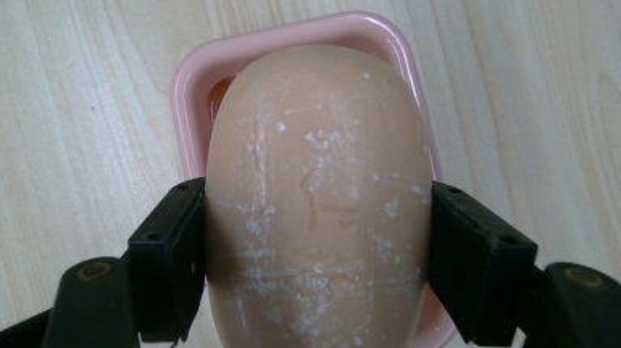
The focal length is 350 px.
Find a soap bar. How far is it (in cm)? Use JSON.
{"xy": [318, 173], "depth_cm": 7.2}
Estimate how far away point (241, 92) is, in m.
0.08
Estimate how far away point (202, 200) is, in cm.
8.3
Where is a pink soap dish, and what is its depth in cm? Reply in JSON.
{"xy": [360, 31], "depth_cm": 11.6}
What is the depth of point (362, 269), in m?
0.07
